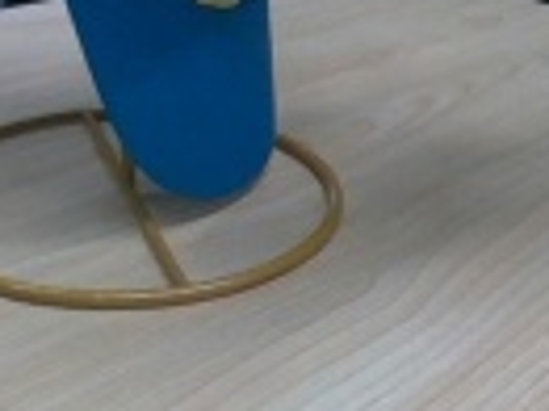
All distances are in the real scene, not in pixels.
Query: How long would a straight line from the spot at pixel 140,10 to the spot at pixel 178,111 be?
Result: 36 mm.
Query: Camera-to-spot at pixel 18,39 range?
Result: 512 mm.
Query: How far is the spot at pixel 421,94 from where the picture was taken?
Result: 470 mm.
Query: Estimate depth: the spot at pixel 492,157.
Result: 402 mm.
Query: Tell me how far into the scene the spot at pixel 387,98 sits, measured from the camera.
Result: 463 mm.
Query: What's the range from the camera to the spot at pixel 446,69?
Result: 509 mm.
